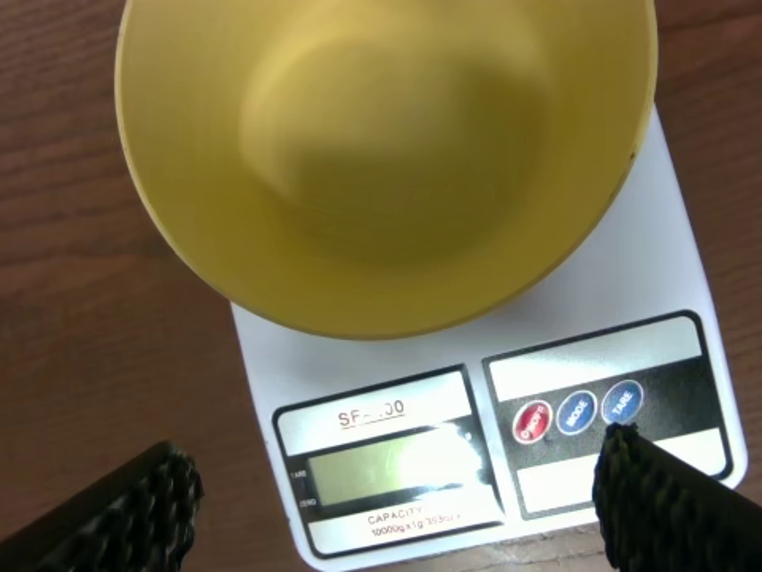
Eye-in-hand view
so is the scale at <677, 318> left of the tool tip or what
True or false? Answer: false
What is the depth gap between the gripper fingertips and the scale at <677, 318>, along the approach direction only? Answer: 7.0 cm
